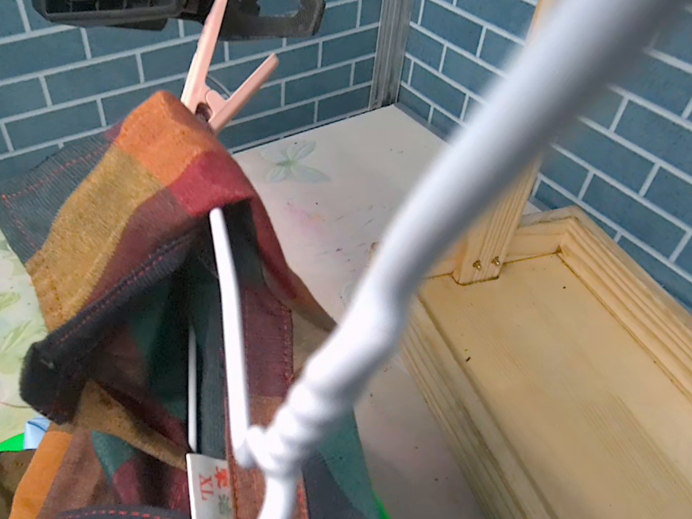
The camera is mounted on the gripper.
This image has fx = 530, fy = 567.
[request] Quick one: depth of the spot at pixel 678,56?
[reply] About 62 centimetres.
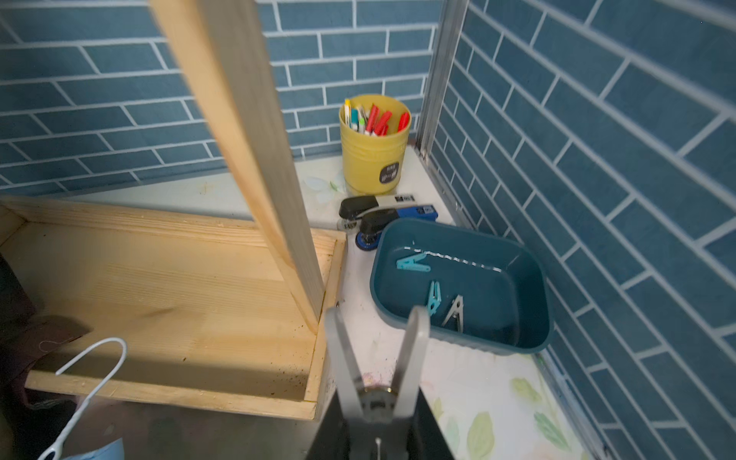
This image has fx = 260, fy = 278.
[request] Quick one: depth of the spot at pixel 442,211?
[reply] About 54 centimetres.
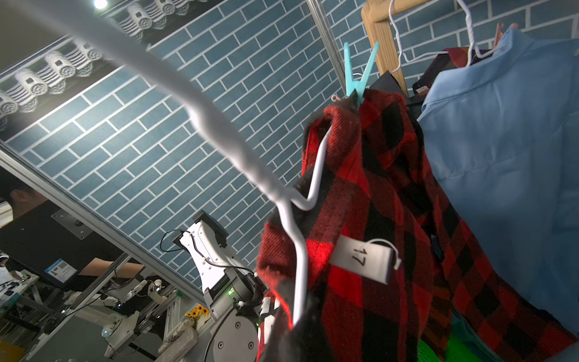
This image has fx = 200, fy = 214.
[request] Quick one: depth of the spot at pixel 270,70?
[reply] About 75 centimetres.
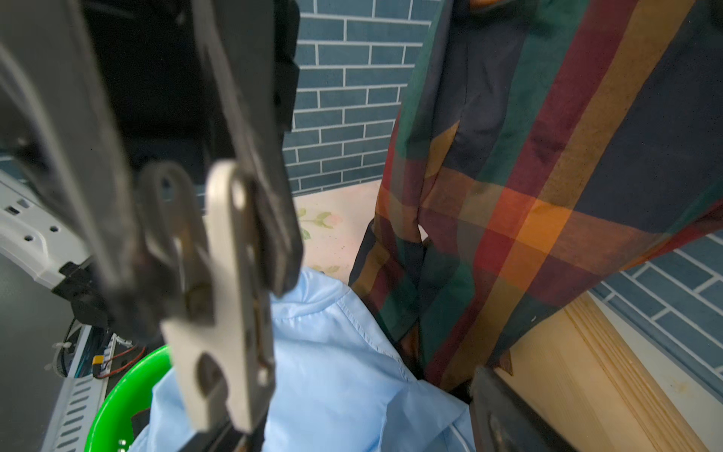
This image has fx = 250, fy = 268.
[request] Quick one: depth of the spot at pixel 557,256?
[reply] About 26 centimetres.
